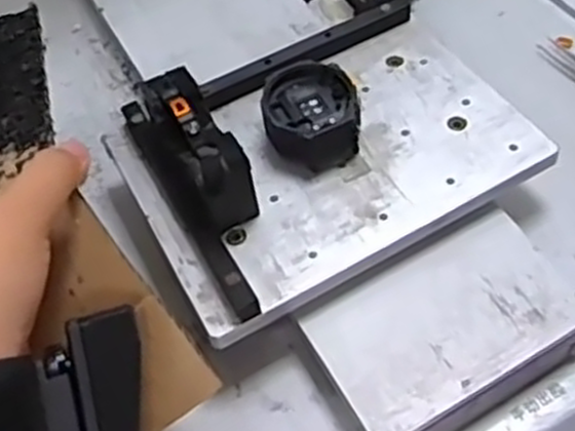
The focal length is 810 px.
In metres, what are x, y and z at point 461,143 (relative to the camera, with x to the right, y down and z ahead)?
(0.091, -0.038, 0.417)

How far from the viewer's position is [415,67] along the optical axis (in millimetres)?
454

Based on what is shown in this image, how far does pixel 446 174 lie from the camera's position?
40.7 cm

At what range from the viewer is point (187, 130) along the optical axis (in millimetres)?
373

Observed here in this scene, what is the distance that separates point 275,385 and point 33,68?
19.2cm

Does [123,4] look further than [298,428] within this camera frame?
Yes

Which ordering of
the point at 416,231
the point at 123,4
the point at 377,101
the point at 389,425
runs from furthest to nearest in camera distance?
the point at 123,4 → the point at 377,101 → the point at 416,231 → the point at 389,425

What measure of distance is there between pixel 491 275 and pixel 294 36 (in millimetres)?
206

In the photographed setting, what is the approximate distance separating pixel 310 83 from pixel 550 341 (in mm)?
173

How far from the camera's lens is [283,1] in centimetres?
52.7

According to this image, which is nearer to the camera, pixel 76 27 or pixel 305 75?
pixel 305 75

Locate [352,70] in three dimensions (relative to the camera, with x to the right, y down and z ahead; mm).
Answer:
(38, -84, 457)

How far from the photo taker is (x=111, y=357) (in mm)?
326

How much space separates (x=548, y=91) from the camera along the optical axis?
19.05 inches

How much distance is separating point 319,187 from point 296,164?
0.064 feet

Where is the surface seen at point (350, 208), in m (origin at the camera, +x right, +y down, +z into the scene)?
(0.031, -0.004, 0.398)

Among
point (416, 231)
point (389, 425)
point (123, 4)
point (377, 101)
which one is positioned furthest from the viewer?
point (123, 4)

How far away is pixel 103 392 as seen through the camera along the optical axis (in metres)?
0.32

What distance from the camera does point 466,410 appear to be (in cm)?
35.6

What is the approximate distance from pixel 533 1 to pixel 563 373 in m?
0.27

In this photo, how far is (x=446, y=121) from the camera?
1.401 feet

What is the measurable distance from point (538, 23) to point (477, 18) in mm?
40
